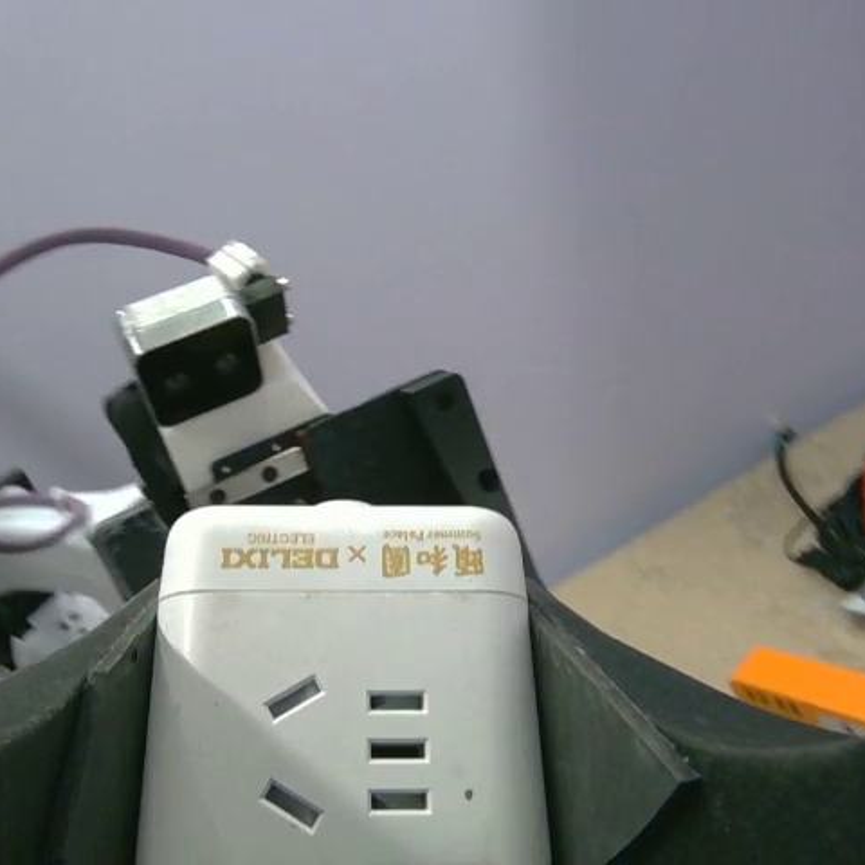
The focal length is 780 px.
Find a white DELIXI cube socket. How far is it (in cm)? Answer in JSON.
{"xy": [345, 721], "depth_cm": 10.7}
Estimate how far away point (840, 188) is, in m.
0.766
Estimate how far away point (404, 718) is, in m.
0.107
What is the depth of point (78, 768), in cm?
8.5
